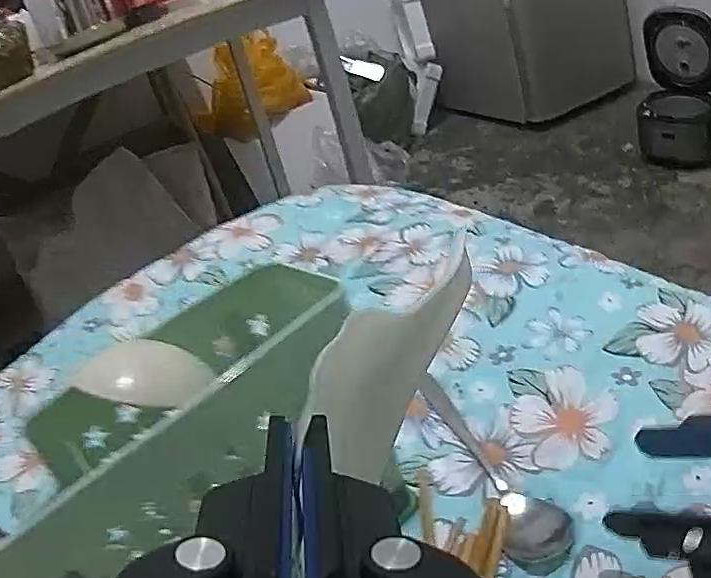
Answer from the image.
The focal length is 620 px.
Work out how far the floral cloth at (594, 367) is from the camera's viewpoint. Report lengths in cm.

35.6 centimetres

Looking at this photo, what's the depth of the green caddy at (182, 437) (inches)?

8.1 inches

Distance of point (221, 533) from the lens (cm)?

8.9 centimetres

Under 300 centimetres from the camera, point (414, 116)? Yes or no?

yes

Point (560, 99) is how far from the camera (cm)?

199.3 centimetres

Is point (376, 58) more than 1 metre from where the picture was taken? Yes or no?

yes

